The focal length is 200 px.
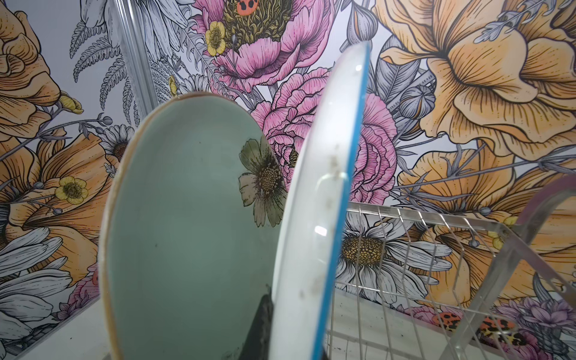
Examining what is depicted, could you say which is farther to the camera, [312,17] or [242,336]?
[312,17]

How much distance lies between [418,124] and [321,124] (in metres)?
0.377

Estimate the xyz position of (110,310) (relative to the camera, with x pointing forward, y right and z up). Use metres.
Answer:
(0.070, -0.060, -0.039)

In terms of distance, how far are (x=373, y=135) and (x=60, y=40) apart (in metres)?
0.669

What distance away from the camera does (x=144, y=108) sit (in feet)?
1.908

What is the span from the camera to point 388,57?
338 millimetres

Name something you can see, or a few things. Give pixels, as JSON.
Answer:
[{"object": "pale green plate", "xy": [187, 233]}, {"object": "white plate", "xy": [318, 218]}]

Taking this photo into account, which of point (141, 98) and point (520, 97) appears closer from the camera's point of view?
point (520, 97)

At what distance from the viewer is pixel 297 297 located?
57 mm

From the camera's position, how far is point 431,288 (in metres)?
0.447

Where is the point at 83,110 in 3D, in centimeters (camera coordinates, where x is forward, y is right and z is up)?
(47.4, -46.7, 17.7)

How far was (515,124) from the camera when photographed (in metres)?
0.302

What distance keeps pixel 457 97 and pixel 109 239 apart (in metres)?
0.447

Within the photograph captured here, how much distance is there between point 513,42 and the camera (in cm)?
27.6

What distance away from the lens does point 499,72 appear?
0.291m

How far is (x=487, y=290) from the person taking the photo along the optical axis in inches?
9.36

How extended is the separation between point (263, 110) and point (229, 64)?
0.125 meters

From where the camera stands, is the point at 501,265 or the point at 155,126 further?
the point at 501,265
